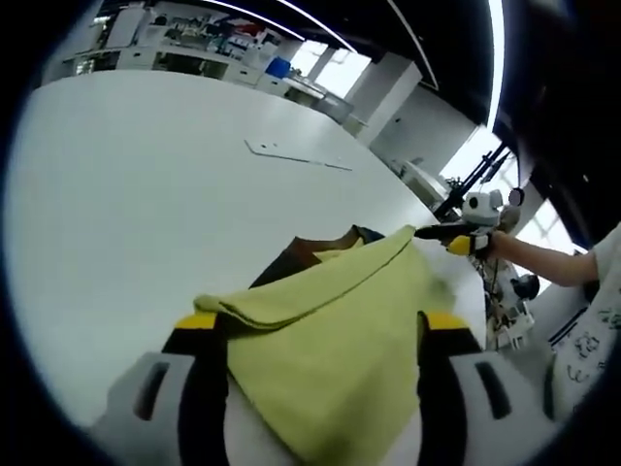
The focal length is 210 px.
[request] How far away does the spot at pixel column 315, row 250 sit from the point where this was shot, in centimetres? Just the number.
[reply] 22.4
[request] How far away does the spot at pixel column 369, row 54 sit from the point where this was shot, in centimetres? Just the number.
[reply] 408.5
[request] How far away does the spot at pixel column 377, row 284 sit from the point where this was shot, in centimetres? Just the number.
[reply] 24.2
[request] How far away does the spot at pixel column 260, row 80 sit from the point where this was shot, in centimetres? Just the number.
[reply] 176.0
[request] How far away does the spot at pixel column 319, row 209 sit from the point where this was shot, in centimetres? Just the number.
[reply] 30.5
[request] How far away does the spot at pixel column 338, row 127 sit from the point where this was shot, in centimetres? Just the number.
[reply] 93.9
